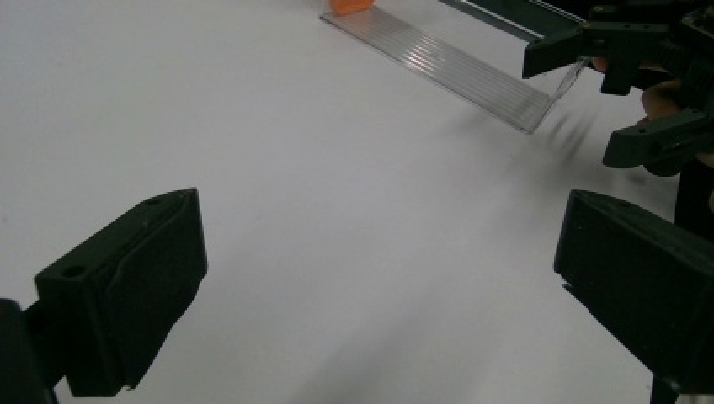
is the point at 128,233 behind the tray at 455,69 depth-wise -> no
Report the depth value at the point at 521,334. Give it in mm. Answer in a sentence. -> The distance from the camera to the point at 521,334 is 181 millimeters.
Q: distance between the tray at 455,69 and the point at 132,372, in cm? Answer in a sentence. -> The estimated distance from the point at 132,372 to the tray at 455,69 is 37.6 centimeters.
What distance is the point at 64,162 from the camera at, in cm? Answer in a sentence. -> Seen from the camera, the point at 64,162 lies at a depth of 19.3 centimeters.
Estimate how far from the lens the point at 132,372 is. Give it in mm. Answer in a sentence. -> The range from the camera to the point at 132,372 is 63 millimeters.
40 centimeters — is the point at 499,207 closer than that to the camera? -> yes
